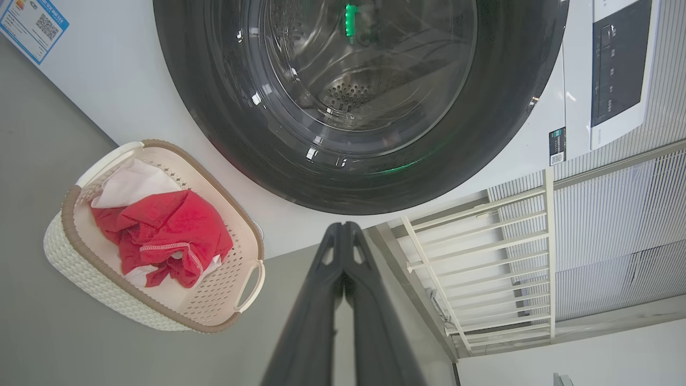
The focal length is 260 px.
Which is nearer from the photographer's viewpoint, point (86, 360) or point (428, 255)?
point (86, 360)

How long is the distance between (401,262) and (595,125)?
1646 millimetres

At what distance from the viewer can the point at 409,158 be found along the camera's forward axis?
39.4cm

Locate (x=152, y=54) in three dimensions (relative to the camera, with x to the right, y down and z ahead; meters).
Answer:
(-0.254, -0.179, 0.334)

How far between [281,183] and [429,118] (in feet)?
0.800

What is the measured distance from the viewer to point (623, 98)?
1.167 feet

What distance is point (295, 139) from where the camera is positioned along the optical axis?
429 millimetres

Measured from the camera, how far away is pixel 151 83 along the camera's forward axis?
0.357 m

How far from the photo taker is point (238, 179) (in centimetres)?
44.9

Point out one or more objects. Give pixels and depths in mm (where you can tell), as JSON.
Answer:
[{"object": "door", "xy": [353, 81]}, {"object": "white railing", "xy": [483, 257], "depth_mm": 1781}]

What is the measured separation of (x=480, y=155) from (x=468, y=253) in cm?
164.1

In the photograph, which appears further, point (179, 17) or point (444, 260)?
point (444, 260)

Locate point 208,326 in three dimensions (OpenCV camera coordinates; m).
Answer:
(-0.208, 0.211, 0.397)

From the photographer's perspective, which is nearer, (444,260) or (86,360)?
(86,360)

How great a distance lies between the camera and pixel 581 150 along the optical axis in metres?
0.401

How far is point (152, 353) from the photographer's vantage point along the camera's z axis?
1.372 feet

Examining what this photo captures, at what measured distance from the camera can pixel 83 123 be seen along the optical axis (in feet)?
1.292

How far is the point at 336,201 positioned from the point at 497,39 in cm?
30.1
